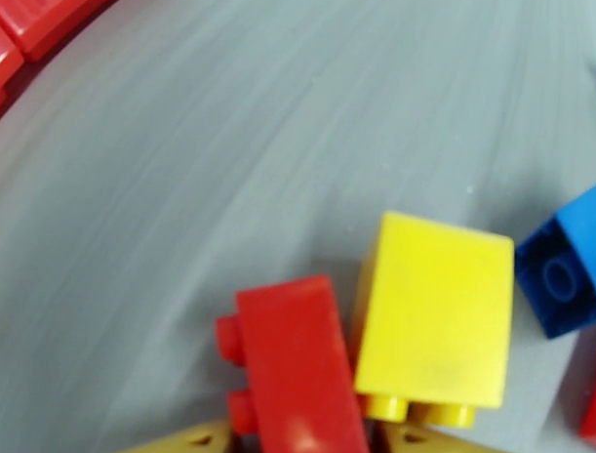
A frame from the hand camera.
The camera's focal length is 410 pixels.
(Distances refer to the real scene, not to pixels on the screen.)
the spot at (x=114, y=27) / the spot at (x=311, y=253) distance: 14.3 cm.
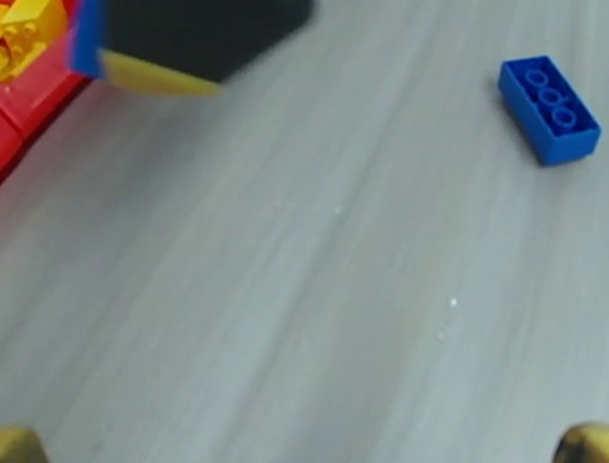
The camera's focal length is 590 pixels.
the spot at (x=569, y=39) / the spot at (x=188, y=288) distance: 29.0 cm.
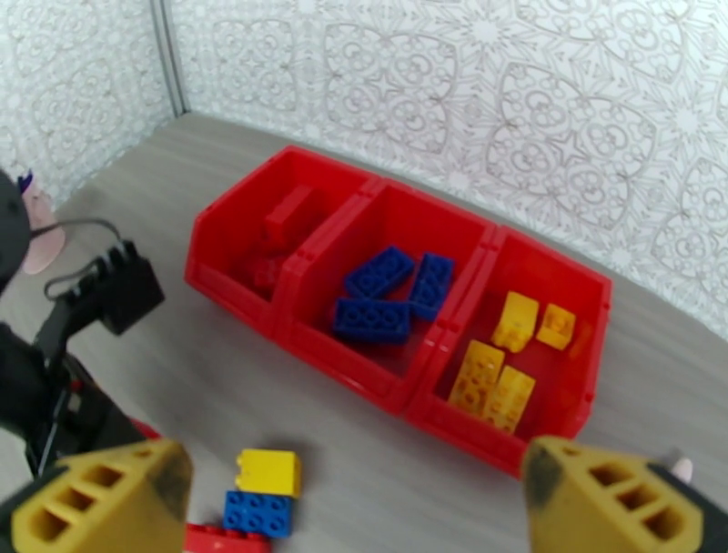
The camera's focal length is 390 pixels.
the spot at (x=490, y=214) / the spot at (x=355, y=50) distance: 27.3 cm.
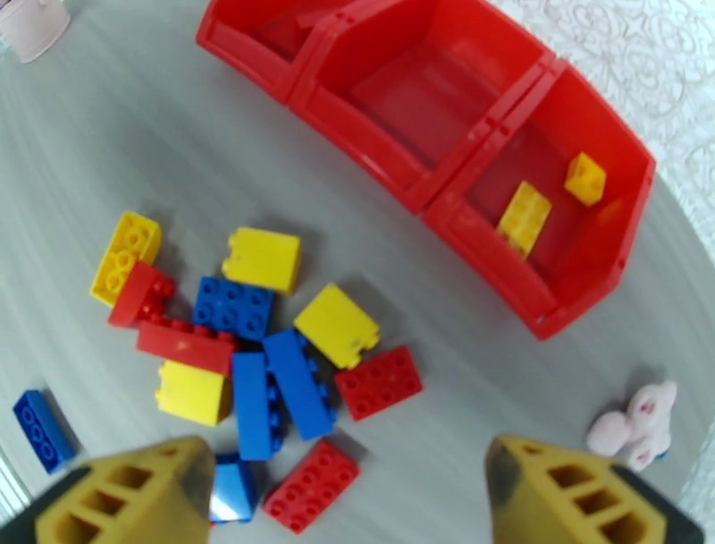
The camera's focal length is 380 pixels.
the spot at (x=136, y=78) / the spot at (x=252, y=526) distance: 39.1 cm.
